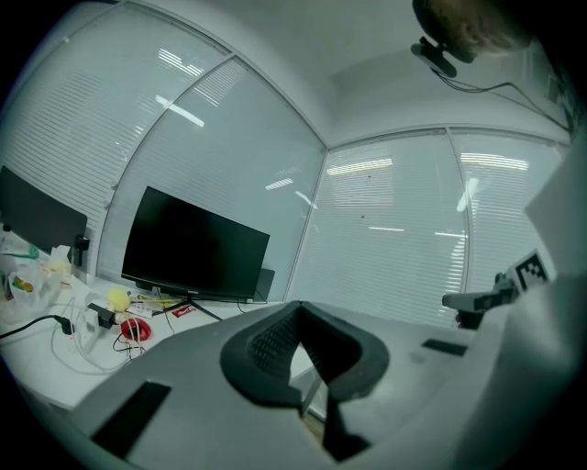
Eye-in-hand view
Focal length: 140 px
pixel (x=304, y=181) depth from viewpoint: 116.2 cm.
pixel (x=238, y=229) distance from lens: 63.7 cm.
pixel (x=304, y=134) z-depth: 112.5 cm.
